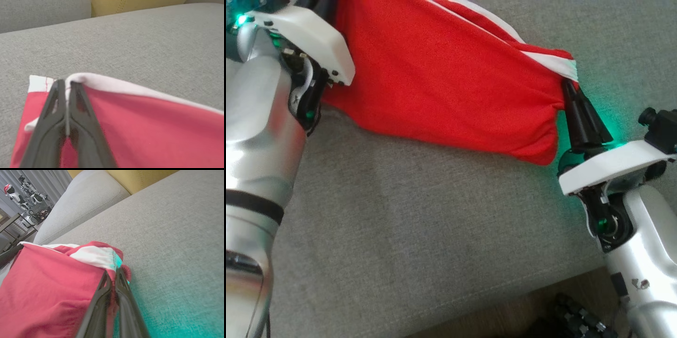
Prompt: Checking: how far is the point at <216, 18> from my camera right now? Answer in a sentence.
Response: In camera coordinates, the point at <216, 18> has a depth of 412 mm.

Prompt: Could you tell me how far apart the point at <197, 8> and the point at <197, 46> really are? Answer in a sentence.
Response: The real-world distance between the point at <197, 8> and the point at <197, 46> is approximately 188 mm.

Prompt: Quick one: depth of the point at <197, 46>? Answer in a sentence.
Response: The z-distance from the camera to the point at <197, 46> is 283 mm.

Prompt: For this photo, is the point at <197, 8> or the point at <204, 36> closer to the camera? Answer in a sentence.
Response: Between the point at <197, 8> and the point at <204, 36>, the one that comes first in depth is the point at <204, 36>.

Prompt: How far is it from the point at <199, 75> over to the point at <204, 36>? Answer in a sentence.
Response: The distance of the point at <199, 75> from the point at <204, 36> is about 108 mm.

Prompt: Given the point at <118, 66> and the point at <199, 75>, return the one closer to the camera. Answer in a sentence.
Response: Between the point at <118, 66> and the point at <199, 75>, the one that comes first in depth is the point at <118, 66>.

